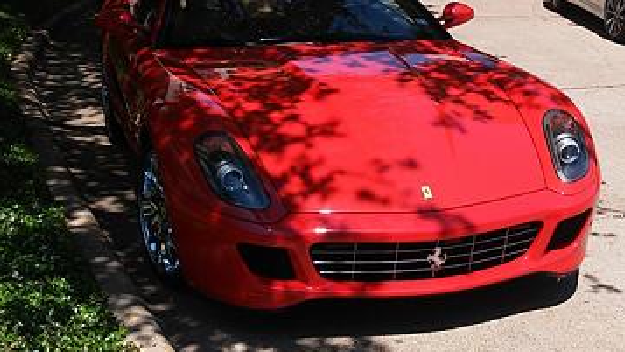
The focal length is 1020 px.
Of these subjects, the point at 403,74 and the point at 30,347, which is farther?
the point at 403,74

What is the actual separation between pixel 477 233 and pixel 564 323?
736 mm

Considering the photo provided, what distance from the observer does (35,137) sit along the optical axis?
7358 mm

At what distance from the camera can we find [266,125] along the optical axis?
180 inches

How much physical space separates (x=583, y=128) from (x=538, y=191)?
61 centimetres

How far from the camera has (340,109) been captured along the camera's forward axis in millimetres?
4705

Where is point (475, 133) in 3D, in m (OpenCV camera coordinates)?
(0.73, -0.19, 4.58)

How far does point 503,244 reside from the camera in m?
4.37

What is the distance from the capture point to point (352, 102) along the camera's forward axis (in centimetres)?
476

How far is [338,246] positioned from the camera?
418 centimetres

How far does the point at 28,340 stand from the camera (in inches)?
160

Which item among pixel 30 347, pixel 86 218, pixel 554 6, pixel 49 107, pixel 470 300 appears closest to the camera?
pixel 30 347

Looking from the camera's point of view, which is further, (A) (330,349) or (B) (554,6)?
(B) (554,6)

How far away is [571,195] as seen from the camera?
449 centimetres

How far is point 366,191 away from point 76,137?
430 centimetres

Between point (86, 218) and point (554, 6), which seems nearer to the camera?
point (86, 218)

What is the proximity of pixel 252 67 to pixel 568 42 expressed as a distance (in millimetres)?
8079

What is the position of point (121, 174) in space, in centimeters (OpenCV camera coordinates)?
(-129, -1, 702)

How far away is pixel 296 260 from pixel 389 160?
0.61 m

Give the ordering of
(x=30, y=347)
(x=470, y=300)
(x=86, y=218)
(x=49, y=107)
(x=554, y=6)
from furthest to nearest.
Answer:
(x=554, y=6) → (x=49, y=107) → (x=86, y=218) → (x=470, y=300) → (x=30, y=347)

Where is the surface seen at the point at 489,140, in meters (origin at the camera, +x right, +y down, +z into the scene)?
(0.79, -0.16, 4.55)

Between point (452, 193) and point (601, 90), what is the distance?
5897 millimetres

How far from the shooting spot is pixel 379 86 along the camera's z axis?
492cm
